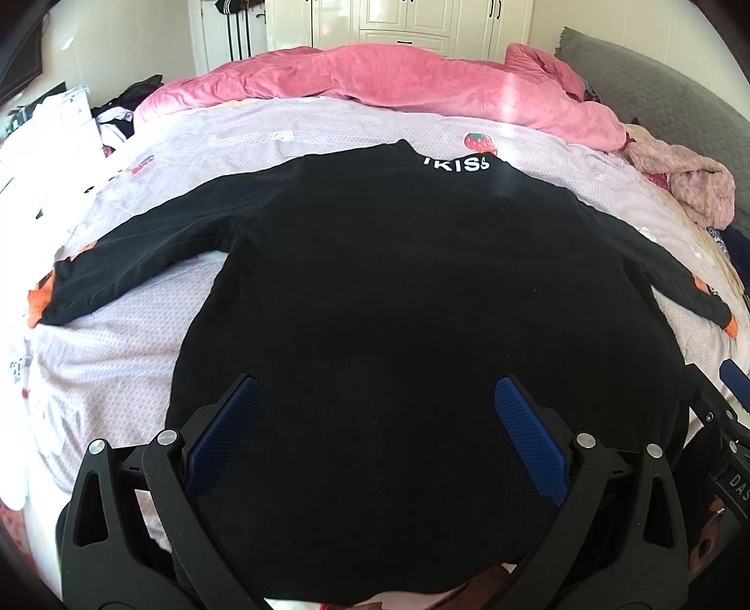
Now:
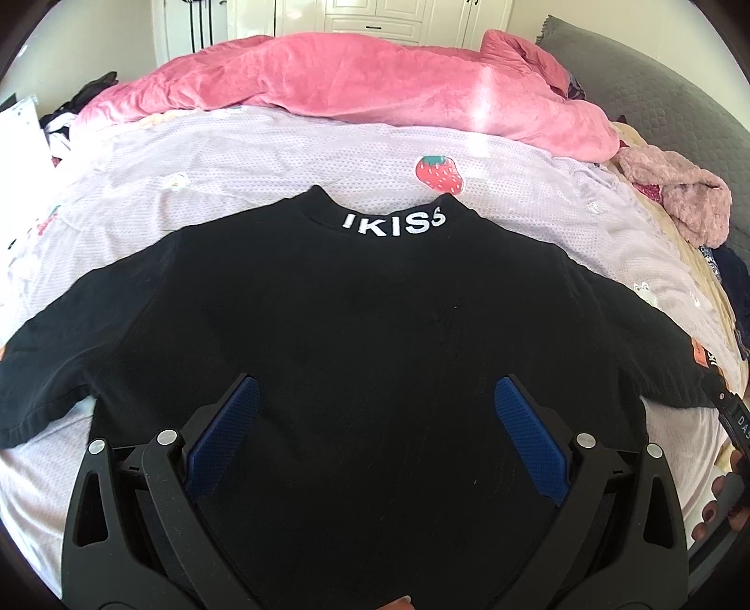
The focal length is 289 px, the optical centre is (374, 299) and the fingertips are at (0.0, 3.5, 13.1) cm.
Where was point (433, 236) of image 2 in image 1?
[481, 175]
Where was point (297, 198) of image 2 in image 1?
[392, 145]
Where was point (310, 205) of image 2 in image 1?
[400, 149]
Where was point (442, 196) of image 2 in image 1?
[486, 153]
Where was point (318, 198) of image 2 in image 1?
[405, 147]
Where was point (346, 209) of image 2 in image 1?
[423, 156]
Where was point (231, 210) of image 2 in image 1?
[343, 149]
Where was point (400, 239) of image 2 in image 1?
[460, 174]
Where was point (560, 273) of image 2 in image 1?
[573, 206]
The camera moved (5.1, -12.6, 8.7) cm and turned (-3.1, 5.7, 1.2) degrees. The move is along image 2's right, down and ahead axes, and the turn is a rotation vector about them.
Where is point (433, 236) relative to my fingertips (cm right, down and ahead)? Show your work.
Same point in image 1: (481, 175)
Lens distortion: too large to triangulate
Depth: about 24.1 cm
Right of the camera: about 5.0 cm
Down from the camera: about -5.4 cm
From the fingertips = (right, down, depth) - fingertips = (5.0, -5.4, 24.1) - (0.0, 3.5, 13.1) = (5.0, -8.9, 11.0) cm
If I closed now, would that point be between the fingertips? no
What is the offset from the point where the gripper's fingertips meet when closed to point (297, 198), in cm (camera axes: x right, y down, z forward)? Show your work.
Same point in image 1: (392, 145)
Lens distortion: too large to triangulate
Depth: about 23.3 cm
Right of the camera: about -6.6 cm
Down from the camera: about -8.7 cm
From the fingertips = (right, down, depth) - fingertips = (-6.6, -8.7, 23.3) - (0.0, 3.5, 13.1) = (-6.6, -12.2, 10.2) cm
If I closed now, would that point be between the fingertips? no
